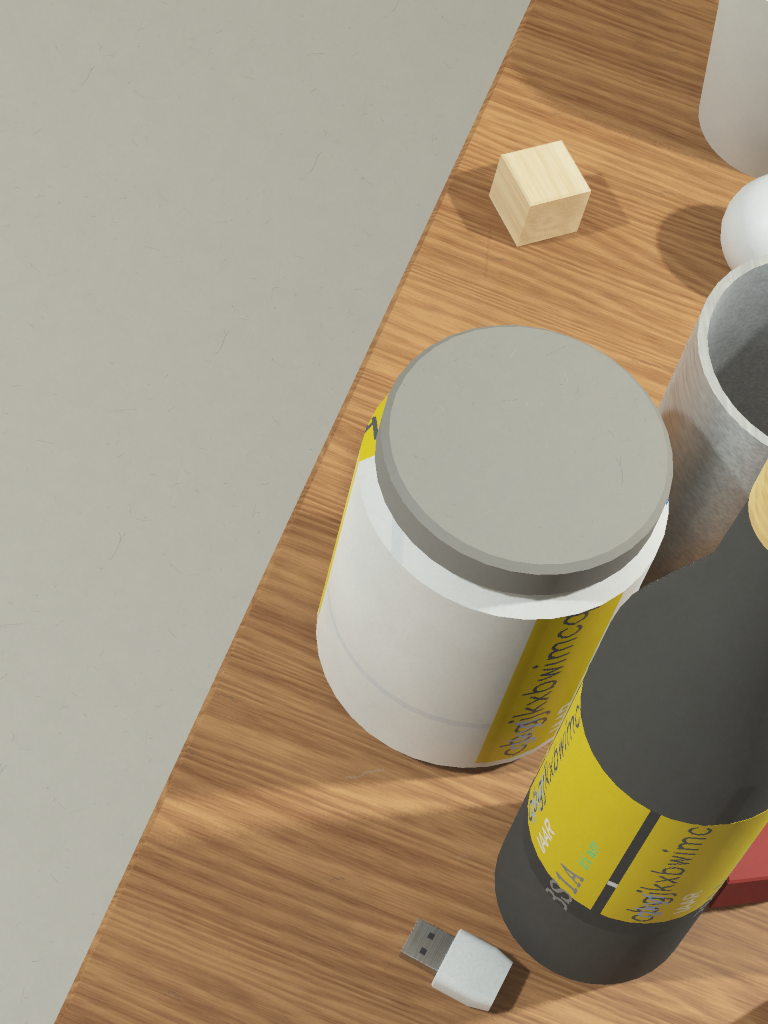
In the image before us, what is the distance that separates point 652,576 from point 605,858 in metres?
0.147

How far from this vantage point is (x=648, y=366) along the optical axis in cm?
78.5

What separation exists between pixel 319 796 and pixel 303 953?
5.0cm

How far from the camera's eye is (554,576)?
0.597 m

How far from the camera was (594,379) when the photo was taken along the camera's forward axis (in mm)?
629

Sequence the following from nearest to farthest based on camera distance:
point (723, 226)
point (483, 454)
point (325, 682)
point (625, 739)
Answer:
point (625, 739) → point (483, 454) → point (325, 682) → point (723, 226)

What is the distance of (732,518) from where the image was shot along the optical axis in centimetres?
67.4

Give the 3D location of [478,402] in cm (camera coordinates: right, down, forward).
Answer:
(2.6, -3.0, 61.9)

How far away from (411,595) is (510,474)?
1.70 inches

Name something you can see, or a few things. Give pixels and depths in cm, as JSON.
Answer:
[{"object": "plug", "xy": [458, 963], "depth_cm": 65.0}]

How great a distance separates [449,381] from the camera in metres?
0.621

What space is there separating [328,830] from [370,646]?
0.203ft

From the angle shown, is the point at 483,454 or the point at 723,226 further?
the point at 723,226

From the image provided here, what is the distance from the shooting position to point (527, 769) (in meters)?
0.696

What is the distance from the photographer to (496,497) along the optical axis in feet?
1.979

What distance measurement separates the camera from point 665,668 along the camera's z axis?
53.7 centimetres

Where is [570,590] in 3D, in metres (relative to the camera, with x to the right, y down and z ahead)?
(0.050, 0.021, 0.606)

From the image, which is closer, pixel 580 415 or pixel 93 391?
pixel 580 415
